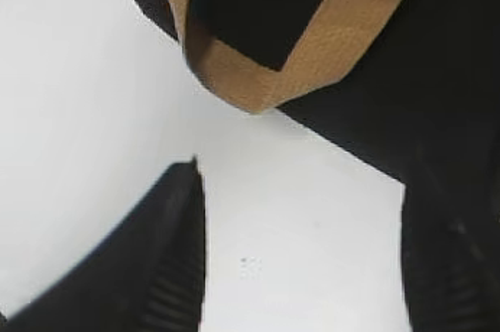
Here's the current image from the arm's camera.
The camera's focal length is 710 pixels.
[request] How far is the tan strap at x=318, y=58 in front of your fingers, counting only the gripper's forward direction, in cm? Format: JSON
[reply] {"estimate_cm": 18.1}
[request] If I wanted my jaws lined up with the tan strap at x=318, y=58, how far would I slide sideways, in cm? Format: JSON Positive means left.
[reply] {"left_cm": -0.9}
